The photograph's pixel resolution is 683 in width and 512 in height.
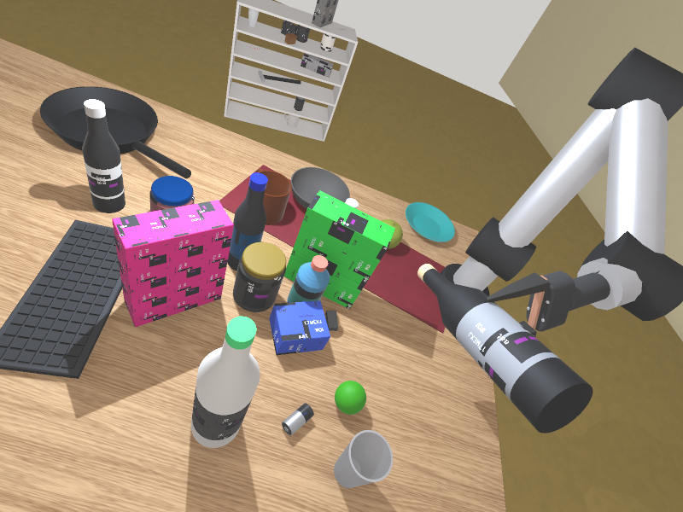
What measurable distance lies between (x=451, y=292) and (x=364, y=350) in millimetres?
284

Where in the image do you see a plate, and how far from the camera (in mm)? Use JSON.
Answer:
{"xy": [429, 222], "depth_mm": 1139}

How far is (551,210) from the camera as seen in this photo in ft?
2.493

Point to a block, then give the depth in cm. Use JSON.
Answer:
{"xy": [331, 320], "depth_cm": 79.3}

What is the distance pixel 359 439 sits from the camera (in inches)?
23.21

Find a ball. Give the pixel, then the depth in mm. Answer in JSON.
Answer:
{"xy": [350, 397], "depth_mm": 655}

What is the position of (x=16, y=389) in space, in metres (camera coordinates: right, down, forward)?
(-0.470, 0.193, 0.555)

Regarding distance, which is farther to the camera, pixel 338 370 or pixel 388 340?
pixel 388 340

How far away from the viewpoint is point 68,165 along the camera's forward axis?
84.6 cm

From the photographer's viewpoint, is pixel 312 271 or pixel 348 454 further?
pixel 312 271

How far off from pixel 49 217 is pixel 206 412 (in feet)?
1.805

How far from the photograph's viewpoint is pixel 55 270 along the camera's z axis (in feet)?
2.188

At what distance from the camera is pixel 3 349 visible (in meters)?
0.567

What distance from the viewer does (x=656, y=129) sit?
0.607 meters

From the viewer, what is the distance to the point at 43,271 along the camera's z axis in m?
0.663

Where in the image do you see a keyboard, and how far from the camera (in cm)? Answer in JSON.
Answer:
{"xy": [64, 305], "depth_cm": 63.8}

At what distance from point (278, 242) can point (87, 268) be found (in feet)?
1.238

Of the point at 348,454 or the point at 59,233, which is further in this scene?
the point at 59,233

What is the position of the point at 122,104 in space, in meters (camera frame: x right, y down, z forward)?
(-0.574, -0.397, 1.006)

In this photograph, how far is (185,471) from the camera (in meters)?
0.558

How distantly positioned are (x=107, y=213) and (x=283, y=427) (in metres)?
0.562
